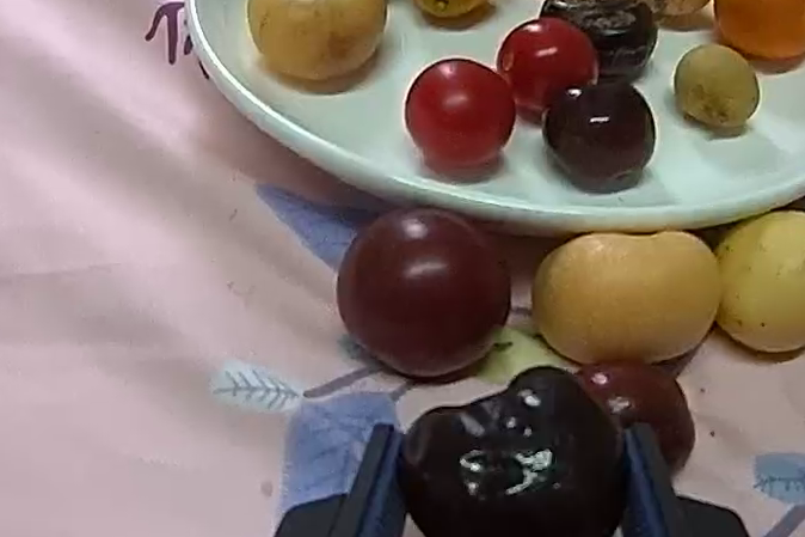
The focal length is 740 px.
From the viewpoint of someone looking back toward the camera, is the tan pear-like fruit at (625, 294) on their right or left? left
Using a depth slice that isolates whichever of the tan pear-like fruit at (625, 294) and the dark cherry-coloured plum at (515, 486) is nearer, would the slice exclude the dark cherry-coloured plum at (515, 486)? no
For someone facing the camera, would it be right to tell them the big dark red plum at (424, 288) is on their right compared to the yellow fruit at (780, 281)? yes
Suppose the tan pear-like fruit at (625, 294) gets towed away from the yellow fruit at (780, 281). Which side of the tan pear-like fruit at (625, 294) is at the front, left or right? left
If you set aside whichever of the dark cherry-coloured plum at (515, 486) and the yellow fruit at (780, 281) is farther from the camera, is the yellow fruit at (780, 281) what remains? no
